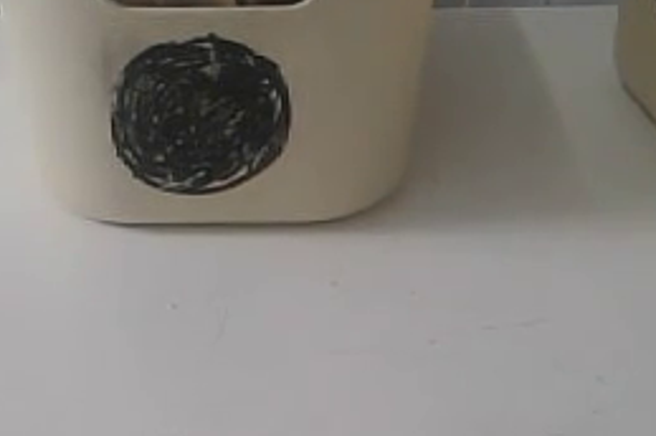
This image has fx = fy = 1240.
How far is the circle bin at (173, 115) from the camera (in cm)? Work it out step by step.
Physical size ≈ 15.6 cm
Opposite edges: (3, 32), (426, 32)
Size in pixels = 426 - 3 = 423 px
Depth = focal length · physical size / size in pixels = 1240 · 15.6 / 423 = 45.7 cm
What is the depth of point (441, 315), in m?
0.45
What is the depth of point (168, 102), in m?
0.46
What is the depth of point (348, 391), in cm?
41.3
